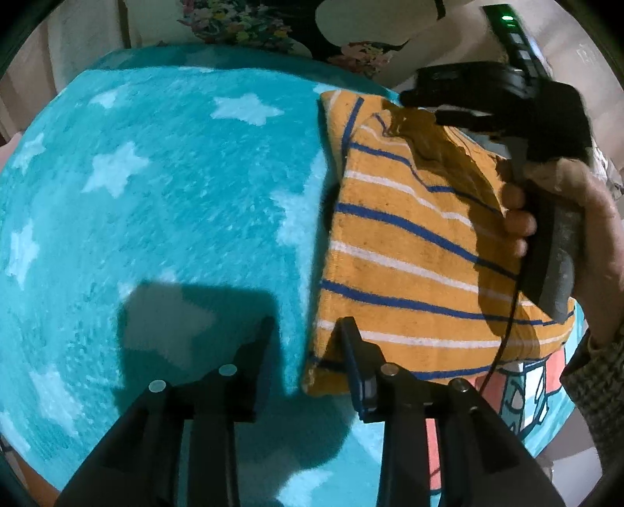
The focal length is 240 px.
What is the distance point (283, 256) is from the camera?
0.14 meters

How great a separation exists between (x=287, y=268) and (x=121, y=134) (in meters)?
0.17

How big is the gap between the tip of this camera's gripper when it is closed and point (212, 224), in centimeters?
8.0

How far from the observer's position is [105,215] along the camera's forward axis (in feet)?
0.37

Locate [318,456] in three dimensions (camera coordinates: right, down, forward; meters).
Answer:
(0.006, 0.115, 0.108)

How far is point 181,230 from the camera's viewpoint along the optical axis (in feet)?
0.42

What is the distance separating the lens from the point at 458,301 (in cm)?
13.7

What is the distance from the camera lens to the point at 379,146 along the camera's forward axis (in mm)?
137

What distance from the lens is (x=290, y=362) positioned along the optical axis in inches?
4.82

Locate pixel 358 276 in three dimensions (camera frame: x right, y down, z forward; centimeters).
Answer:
(2.5, 0.8, 12.1)

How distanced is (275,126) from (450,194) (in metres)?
0.14

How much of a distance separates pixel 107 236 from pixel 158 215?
0.04 meters

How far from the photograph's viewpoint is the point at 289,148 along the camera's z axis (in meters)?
0.16

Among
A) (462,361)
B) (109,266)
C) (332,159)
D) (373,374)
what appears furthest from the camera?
(332,159)

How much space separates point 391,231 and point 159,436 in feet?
0.44

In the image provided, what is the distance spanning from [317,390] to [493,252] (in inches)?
6.57

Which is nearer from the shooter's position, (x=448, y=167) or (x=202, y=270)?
(x=202, y=270)

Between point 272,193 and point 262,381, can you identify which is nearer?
point 262,381

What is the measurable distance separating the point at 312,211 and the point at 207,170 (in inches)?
3.00

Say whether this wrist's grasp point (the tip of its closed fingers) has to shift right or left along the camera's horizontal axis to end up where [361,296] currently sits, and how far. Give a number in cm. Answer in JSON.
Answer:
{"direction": "right", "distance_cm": 2.7}

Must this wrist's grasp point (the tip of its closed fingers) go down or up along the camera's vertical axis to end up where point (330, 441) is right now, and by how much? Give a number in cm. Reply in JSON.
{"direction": "down", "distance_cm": 7.1}

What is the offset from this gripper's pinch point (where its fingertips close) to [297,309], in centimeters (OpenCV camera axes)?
(-0.6, -0.8, 0.2)

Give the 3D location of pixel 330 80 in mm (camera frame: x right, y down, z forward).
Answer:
(24, -200, 209)

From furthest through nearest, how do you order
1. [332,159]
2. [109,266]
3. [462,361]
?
[332,159], [462,361], [109,266]

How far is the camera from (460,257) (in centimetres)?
13.8

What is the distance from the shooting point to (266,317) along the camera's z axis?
0.414 ft

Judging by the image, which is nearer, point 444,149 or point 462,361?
point 462,361
